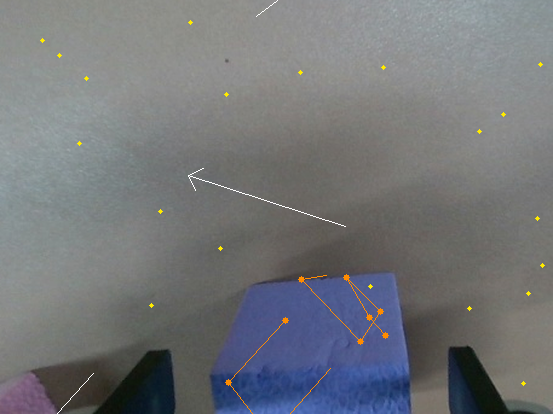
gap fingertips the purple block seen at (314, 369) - 35 millimetres
